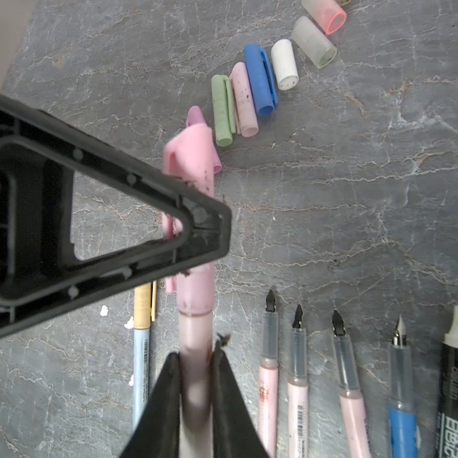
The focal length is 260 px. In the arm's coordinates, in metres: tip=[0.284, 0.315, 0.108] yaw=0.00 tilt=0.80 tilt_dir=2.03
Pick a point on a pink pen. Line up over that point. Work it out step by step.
Pink pen: at (195, 334)
Spot straight below the gripper: (249, 333)
Gap right in the image ≈ 0.006 m (as if seen from straight overhead; perspective puts the point's pixel left of the landing spot)
Gap up in the image ≈ 0.014 m
Image right, in the arm's axes = (cos(yaw), sin(yaw)) = (cos(0.00), sin(0.00)) = (1.000, 0.000)
Image up, in the arm's axes = (-sin(yaw), cos(yaw)) = (0.000, 1.000)
Move = gap right × image right + gap up × image up = 0.006 × (1.000, 0.000) + 0.014 × (0.000, 1.000) = (0.006, 0.014) m
Goal = tip + move = (0.284, 0.315) + (0.006, 0.014) = (0.290, 0.329) m
Length of the move = √(0.006² + 0.014²) = 0.015 m
Already lined up (within 0.02 m)? 0.015 < 0.02, so yes
